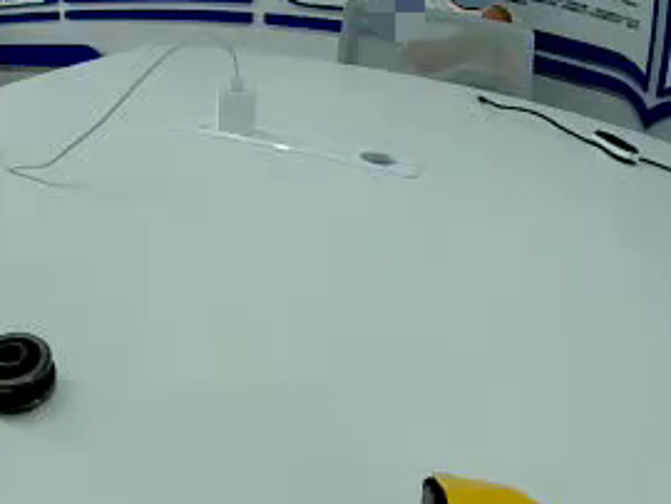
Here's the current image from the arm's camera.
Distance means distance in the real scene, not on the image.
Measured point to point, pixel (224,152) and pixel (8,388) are 39 centimetres apart.
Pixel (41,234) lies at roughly 36 centimetres from the camera.
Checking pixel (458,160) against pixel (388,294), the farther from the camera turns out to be pixel (458,160).
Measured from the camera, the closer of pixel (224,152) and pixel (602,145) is pixel (224,152).
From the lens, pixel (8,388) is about 20 centimetres away.
